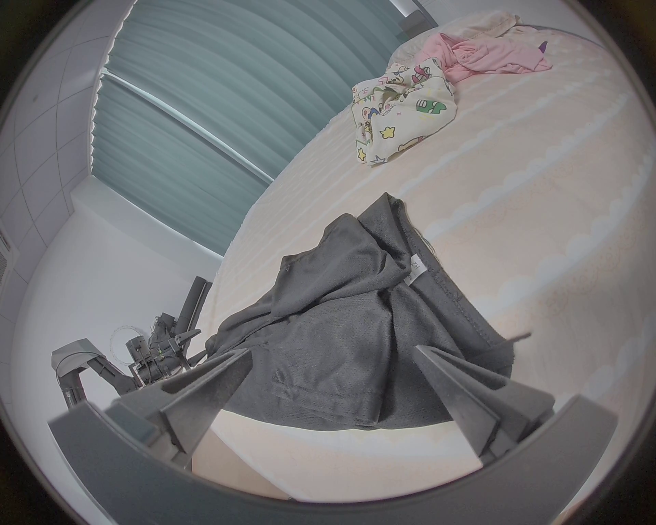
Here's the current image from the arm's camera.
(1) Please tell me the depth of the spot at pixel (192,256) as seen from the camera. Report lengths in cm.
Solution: Approx. 213.2 centimeters.
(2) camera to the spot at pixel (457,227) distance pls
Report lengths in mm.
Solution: Approx. 126 millimeters.
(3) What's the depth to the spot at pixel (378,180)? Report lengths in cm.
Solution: Approx. 23.9 centimeters.
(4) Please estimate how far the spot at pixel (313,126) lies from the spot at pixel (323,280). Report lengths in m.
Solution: Approx. 1.559 meters.
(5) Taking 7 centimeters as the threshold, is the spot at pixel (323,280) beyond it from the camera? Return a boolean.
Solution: True
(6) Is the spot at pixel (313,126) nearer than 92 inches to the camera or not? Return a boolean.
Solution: True
